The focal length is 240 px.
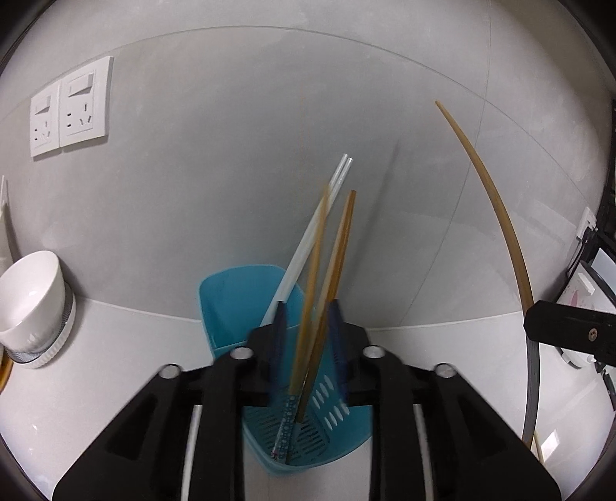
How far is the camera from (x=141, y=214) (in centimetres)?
20.2

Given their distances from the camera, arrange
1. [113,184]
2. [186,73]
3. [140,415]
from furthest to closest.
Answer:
[113,184], [186,73], [140,415]

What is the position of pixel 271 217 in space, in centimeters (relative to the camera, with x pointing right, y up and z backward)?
(-3.2, 3.4, -22.0)

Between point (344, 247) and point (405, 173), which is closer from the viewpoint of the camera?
point (344, 247)

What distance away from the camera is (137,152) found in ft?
0.550

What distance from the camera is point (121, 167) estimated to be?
171mm

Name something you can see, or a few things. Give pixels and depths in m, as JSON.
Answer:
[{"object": "blue slotted holder", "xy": [231, 301], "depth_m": 0.203}]

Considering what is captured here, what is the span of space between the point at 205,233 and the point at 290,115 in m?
0.137

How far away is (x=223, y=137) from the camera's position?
6.90 inches

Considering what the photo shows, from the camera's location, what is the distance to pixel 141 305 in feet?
0.883

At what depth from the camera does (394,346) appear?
30.3 cm

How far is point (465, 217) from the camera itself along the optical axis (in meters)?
0.238

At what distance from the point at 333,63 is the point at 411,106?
0.079 metres

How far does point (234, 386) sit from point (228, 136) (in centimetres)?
18.4

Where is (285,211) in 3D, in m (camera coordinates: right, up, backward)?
(-0.019, 0.039, -0.218)

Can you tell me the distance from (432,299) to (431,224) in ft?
0.428

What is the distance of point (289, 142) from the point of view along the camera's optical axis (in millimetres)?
184

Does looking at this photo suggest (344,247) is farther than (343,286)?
No
